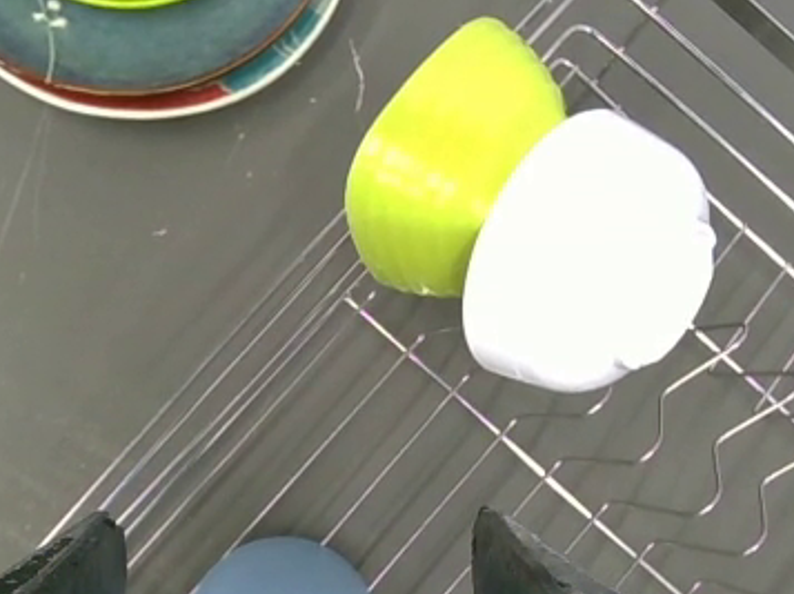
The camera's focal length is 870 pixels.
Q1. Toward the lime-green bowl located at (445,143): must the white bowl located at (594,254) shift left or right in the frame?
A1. left

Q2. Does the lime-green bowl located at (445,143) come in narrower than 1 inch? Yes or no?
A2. no

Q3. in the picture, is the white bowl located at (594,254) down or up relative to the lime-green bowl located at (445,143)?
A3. down

